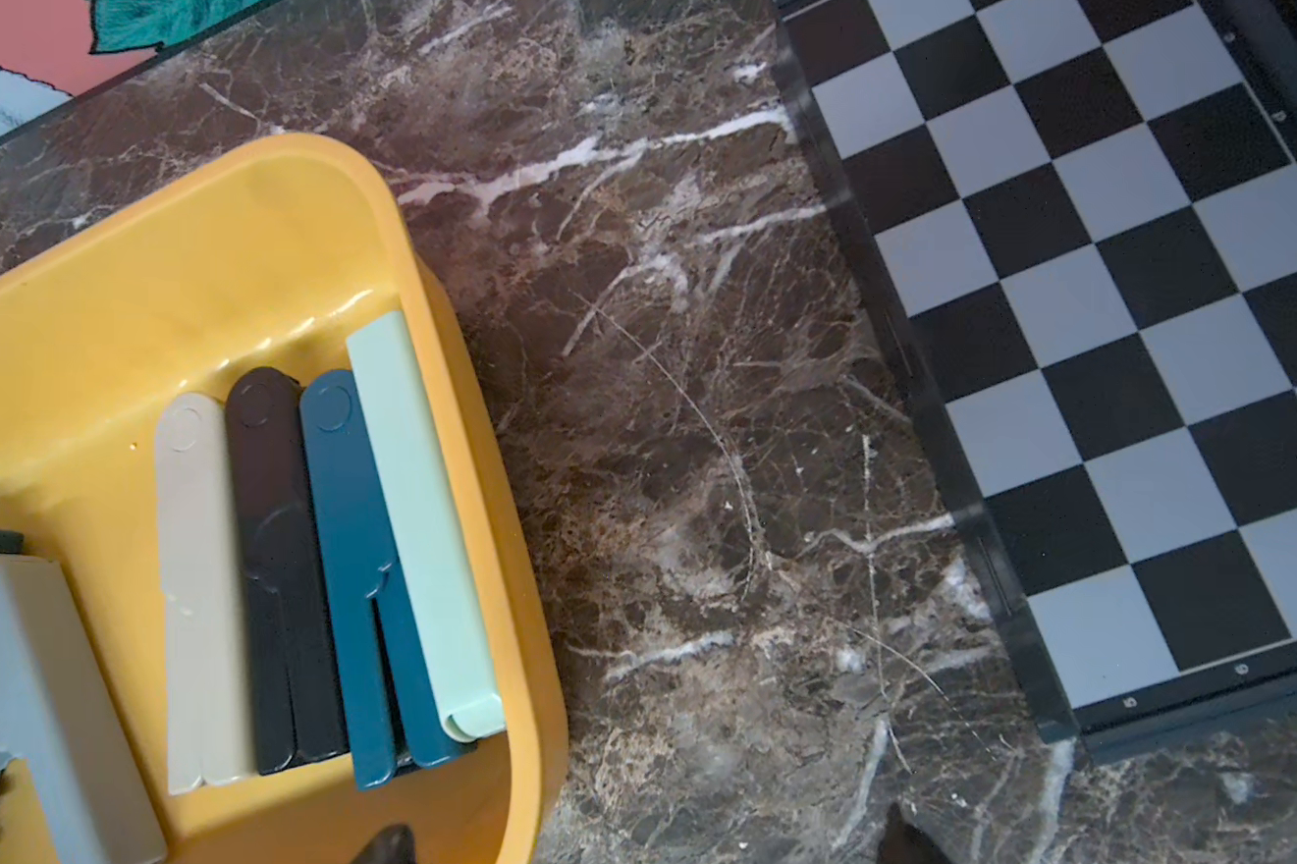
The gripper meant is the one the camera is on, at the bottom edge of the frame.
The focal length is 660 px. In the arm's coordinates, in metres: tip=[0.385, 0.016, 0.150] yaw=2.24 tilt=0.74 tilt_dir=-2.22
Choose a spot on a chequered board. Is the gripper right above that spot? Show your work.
Chequered board: at (1236, 489)
Where the gripper would land: (734, 741)
Offset right in the picture ≈ 0.139 m
Offset up in the picture ≈ 0.067 m
Picture right, in the arm's axes = (cos(yaw), sin(yaw)) = (cos(2.24), sin(2.24)) = (-0.620, 0.784)
Picture up, in the arm's axes = (-sin(yaw), cos(yaw)) = (-0.784, -0.620)
Move = offset right × picture right + offset up × picture up = 0.139 × (-0.620, 0.784) + 0.067 × (-0.784, -0.620) = (-0.139, 0.067) m
Target = tip + move = (0.385, 0.016) + (-0.139, 0.067) = (0.246, 0.083) m
Distance to move = √((-0.139)² + 0.067²) = 0.154 m
Lined up (within 0.02 m)? 0.154 ≥ 0.02, so no
